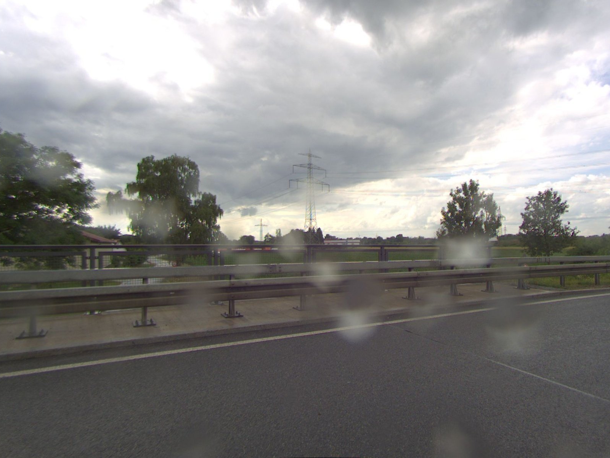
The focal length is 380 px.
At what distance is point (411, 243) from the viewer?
954 cm

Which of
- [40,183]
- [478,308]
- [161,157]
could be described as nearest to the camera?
[478,308]

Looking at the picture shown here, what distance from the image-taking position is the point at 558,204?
1690 inches

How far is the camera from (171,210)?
46.7 m

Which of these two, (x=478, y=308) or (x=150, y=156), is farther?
(x=150, y=156)

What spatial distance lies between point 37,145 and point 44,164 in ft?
3.36

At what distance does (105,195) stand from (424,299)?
154 ft

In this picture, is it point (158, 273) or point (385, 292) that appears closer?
point (158, 273)

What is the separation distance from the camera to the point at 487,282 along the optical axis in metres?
9.32

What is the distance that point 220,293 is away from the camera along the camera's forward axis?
6.02 meters

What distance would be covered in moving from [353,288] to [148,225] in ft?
143

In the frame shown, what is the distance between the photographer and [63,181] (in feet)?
74.5

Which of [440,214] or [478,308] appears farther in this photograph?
[440,214]

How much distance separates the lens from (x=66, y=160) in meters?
21.9

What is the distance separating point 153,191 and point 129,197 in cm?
312

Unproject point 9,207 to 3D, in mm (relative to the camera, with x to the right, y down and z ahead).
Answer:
(-14471, -996, 19343)

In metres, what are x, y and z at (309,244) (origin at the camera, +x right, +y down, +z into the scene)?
(0.11, 0.32, 8.20)

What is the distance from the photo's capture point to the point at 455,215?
123 ft

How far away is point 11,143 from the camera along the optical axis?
20555 mm

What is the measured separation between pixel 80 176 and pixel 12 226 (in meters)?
4.78

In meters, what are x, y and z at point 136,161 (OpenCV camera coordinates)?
(-21.19, -8.14, 48.81)

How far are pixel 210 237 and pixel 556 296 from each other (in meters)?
45.2

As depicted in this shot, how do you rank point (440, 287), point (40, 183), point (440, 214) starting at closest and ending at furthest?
point (440, 287) → point (40, 183) → point (440, 214)
